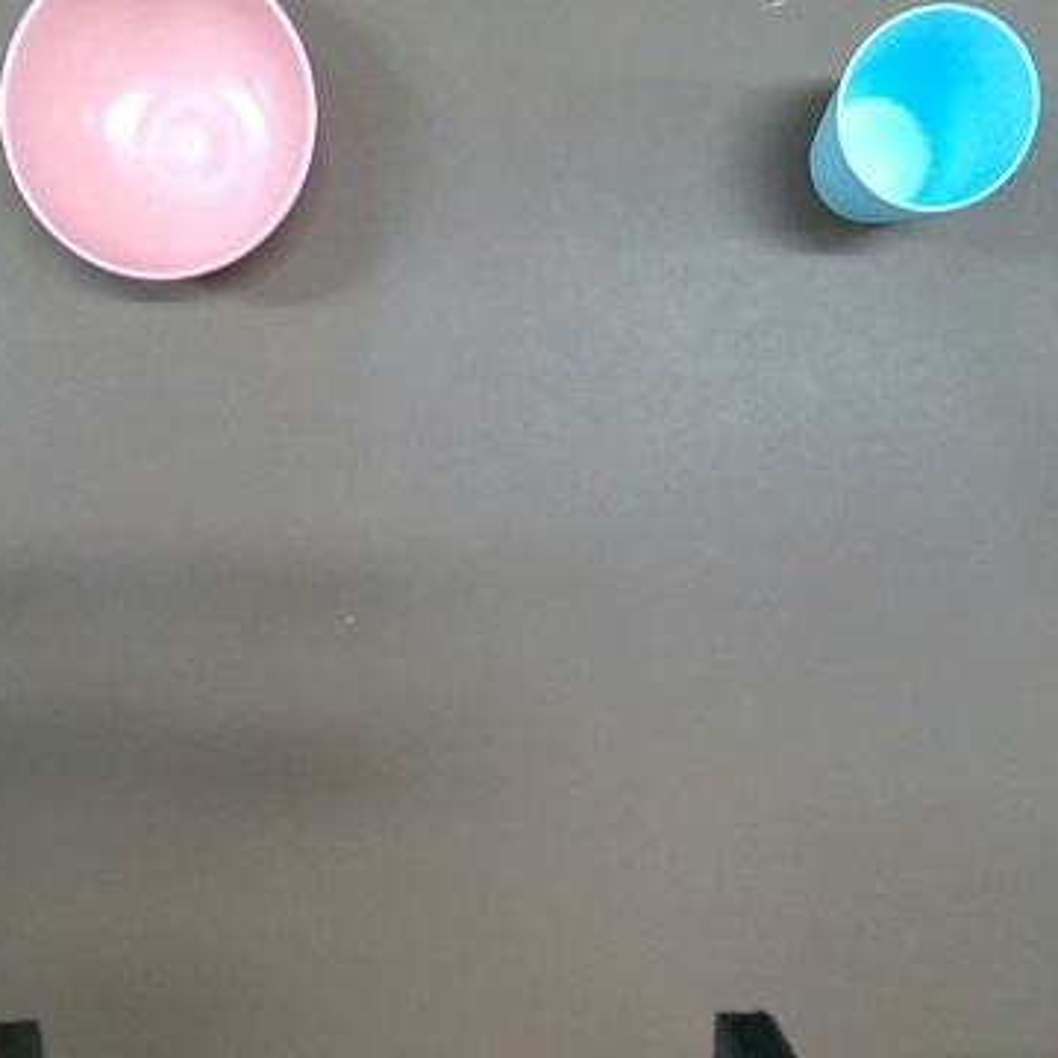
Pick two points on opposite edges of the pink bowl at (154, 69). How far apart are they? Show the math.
Physical size ≈ 13.5 cm
Edges: (1, 110), (315, 110)
Size in the image = 315 - 1 = 314 px
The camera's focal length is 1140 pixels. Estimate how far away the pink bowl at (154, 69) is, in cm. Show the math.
Distance from the camera = focal length · physical size / size in the image = 1140 · 13.5 / 314 = 49.0 cm
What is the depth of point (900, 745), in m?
0.550
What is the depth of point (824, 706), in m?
0.549
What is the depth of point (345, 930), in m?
0.580
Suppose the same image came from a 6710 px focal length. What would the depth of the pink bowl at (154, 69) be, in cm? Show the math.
Distance from the camera = focal length · physical size / size in the image = 6710 · 13.5 / 314 = 288.5 cm
